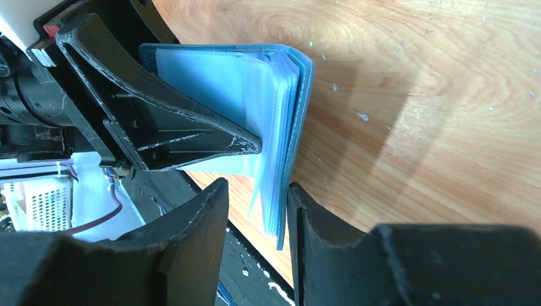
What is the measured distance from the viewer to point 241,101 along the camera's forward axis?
171 millimetres

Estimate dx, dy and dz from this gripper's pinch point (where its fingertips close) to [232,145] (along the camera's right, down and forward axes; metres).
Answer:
(-0.018, -0.022, 0.040)

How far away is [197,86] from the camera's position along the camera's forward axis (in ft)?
0.541

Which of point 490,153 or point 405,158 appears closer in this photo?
point 490,153

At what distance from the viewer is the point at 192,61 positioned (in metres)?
0.156

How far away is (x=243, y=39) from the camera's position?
22.4cm

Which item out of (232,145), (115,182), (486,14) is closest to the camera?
(486,14)

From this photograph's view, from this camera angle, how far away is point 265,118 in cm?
15.9

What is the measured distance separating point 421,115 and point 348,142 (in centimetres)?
4.3

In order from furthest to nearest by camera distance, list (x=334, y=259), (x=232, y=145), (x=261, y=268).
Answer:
(x=261, y=268) → (x=232, y=145) → (x=334, y=259)

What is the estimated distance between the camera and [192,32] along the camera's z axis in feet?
0.907

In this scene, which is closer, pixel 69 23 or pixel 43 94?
pixel 69 23

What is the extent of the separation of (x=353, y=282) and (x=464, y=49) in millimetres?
126

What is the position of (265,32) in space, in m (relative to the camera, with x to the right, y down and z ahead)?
(-0.002, -0.090, 0.206)

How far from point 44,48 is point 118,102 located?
41 mm

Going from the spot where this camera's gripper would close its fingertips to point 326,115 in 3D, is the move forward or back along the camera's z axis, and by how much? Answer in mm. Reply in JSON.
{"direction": "forward", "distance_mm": 25}

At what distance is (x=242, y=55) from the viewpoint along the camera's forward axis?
6.05 inches

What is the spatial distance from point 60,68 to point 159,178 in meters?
0.236

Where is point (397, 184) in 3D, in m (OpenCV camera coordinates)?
(0.070, 0.018, 0.146)

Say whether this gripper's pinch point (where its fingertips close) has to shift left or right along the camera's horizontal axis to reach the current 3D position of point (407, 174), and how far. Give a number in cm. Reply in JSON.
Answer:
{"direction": "right", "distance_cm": 7.9}

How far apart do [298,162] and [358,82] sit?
0.219 ft

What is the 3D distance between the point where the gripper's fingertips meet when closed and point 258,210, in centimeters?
8.2

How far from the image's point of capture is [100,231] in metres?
0.575

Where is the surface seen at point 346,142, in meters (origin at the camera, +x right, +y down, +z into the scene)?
(0.048, -0.005, 0.165)

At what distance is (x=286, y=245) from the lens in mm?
207

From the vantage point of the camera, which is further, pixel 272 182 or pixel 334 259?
pixel 272 182
